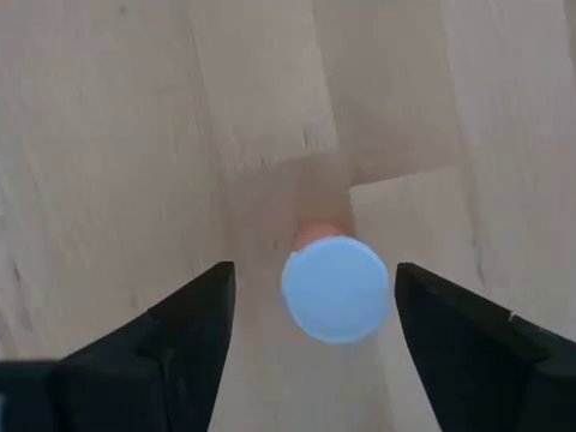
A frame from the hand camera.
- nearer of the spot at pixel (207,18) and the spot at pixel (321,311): spot at pixel (321,311)
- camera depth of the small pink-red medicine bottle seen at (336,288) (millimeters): 96
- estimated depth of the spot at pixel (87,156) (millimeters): 156
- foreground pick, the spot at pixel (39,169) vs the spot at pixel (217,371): spot at pixel (217,371)
